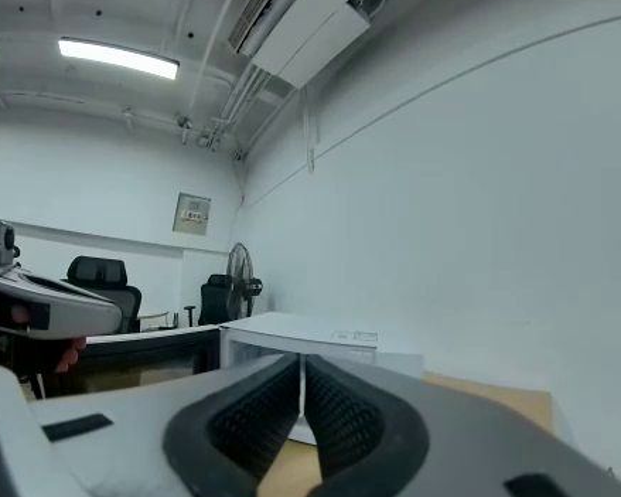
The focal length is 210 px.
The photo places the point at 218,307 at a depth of 2.44 m.
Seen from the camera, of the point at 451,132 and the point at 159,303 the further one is the point at 159,303.
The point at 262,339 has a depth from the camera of 0.42 m.
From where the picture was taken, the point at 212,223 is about 2.80 m away.
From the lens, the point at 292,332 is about 0.45 m away.
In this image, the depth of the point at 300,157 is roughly 1.89 m.
